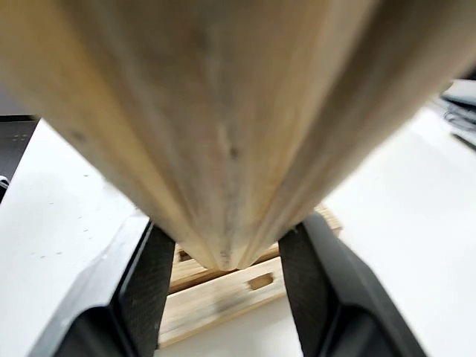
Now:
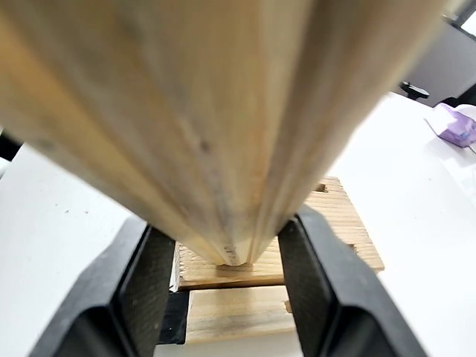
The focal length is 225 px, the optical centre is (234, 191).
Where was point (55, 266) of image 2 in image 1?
[36, 310]
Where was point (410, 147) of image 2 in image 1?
hidden
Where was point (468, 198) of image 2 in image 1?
[425, 158]
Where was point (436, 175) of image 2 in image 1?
[389, 146]
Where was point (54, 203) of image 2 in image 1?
[29, 258]
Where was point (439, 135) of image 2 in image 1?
hidden
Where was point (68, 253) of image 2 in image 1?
[46, 297]
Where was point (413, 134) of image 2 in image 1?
hidden
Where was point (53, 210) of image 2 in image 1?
[29, 264]
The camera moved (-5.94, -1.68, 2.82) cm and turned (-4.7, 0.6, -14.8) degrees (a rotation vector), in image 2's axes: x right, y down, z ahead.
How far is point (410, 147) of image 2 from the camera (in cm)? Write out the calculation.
Same point in image 1: hidden, so can't triangulate
Estimated depth ≈ 46.8 cm
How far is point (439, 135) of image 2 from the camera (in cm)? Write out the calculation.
Same point in image 1: hidden, so can't triangulate
Estimated depth ≈ 54.9 cm
